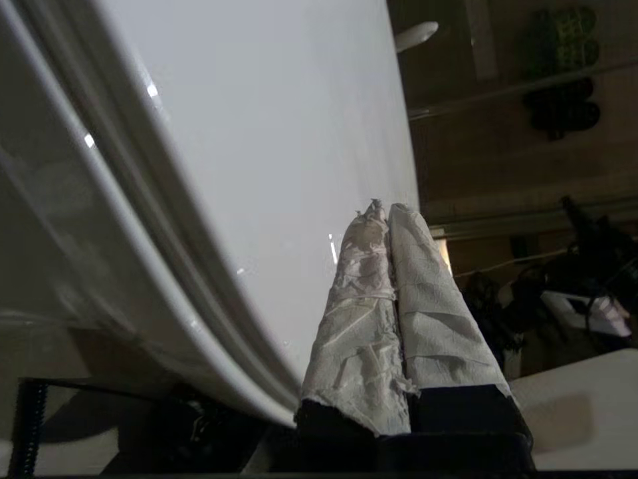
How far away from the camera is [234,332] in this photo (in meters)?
0.246

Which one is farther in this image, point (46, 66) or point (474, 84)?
point (474, 84)

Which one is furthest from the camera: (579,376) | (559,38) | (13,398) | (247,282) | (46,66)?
(559,38)

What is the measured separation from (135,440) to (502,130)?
1.418 m

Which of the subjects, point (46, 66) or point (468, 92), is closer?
point (46, 66)

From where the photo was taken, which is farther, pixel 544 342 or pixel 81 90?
pixel 544 342

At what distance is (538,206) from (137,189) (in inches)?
46.53

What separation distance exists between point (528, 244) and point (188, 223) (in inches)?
46.27

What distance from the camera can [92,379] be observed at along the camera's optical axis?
0.613 meters

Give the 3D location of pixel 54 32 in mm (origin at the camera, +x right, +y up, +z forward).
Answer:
(-101, 79, 170)

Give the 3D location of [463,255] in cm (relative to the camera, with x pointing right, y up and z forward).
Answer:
(44.3, -4.8, 128.4)

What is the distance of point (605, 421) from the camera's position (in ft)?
1.198

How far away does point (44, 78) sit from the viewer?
177 millimetres

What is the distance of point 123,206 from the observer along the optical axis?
0.206m

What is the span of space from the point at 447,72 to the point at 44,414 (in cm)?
150.5

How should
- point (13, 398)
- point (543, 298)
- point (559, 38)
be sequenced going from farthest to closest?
point (559, 38) > point (543, 298) > point (13, 398)

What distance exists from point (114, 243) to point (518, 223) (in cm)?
116.7

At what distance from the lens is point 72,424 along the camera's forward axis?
1.921ft

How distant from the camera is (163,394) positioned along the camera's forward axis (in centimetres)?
69.9

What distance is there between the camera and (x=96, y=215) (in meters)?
0.209

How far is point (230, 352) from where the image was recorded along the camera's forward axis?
0.254 meters

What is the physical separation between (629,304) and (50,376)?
80.8cm

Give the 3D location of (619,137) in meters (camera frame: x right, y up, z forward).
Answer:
(0.961, 0.326, 1.305)
